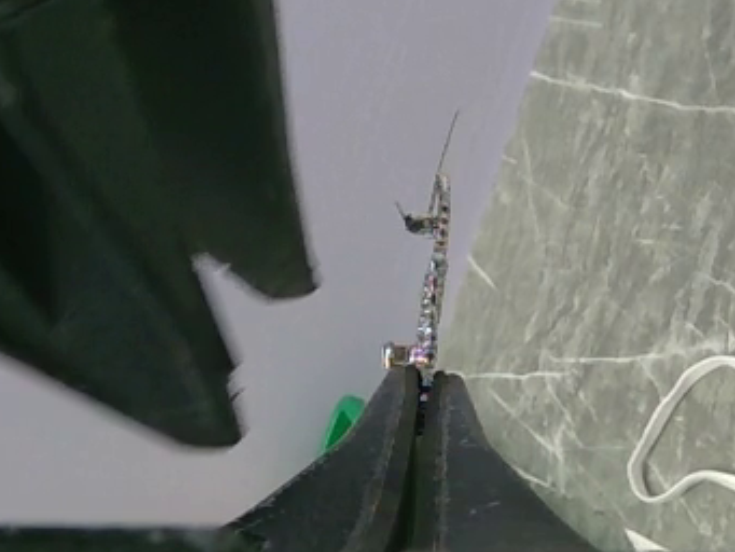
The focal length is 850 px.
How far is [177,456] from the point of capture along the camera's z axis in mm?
595

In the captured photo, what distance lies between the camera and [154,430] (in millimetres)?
142

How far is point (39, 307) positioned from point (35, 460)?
48.1 cm

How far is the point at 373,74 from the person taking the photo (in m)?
0.620

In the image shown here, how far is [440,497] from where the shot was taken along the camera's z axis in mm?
89

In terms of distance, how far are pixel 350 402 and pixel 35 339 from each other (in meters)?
0.455

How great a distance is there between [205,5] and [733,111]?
1.047 ft

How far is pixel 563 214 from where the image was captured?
52.1 cm

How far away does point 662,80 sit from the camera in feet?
1.529

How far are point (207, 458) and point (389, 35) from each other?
1.077ft

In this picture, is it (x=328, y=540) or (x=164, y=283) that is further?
(x=164, y=283)

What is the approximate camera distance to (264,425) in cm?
61.3

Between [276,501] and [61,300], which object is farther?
[61,300]

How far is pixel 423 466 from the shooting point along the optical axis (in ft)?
0.328

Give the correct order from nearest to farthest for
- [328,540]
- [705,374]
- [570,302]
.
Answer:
1. [328,540]
2. [705,374]
3. [570,302]

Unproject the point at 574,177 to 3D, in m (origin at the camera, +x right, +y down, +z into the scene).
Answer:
(0.131, -0.062, 0.525)

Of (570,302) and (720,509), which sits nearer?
(720,509)

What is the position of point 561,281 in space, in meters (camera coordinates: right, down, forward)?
(0.116, 0.003, 0.497)

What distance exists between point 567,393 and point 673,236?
0.338 feet

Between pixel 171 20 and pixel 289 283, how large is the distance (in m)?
0.058

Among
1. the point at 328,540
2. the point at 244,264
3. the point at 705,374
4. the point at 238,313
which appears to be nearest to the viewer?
the point at 328,540

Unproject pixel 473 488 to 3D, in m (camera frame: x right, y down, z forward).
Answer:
(0.012, 0.023, 0.091)

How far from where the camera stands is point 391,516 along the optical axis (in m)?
0.085
